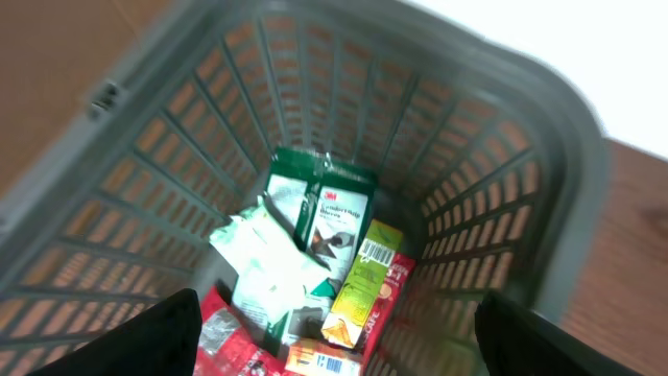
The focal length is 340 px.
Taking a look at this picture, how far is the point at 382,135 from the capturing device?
0.355 meters

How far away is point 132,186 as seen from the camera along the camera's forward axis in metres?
0.251

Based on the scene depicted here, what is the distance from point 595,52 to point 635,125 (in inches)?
5.85

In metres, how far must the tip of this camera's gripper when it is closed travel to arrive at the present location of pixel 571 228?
0.166

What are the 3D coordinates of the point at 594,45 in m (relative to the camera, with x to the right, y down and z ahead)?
(0.315, -0.174, 0.410)

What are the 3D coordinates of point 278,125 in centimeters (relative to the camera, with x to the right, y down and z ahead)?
(-7.0, -7.4, 40.4)

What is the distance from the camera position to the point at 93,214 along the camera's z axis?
23.1 centimetres

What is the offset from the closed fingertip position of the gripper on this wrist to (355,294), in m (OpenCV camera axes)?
(0.021, 0.077, 0.260)

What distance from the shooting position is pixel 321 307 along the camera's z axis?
0.393 meters

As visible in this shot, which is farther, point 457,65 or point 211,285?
point 211,285

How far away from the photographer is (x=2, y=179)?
0.465 m

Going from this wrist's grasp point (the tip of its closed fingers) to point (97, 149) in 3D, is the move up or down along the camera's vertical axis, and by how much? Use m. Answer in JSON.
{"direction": "up", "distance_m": 0.058}

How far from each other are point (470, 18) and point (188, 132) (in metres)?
0.391

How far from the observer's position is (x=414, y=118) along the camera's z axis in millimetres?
308

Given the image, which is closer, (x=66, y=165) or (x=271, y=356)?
(x=66, y=165)

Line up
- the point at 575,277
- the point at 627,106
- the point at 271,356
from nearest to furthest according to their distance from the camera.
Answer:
the point at 575,277
the point at 271,356
the point at 627,106

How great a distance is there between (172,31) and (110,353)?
0.245m

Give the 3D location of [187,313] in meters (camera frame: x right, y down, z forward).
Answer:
(-0.039, 0.033, 0.088)

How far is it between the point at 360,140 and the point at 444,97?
0.130m

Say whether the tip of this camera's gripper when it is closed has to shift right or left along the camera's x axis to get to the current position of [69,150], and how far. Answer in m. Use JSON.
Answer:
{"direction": "left", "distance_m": 0.165}

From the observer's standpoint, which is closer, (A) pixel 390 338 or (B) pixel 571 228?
(B) pixel 571 228

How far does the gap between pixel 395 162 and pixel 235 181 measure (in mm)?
183

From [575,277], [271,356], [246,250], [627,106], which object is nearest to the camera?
[575,277]

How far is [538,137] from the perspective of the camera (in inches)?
9.15

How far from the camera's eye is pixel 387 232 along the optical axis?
1.248 feet

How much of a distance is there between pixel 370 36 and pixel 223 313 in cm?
31.7

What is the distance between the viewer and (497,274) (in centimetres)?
22.7
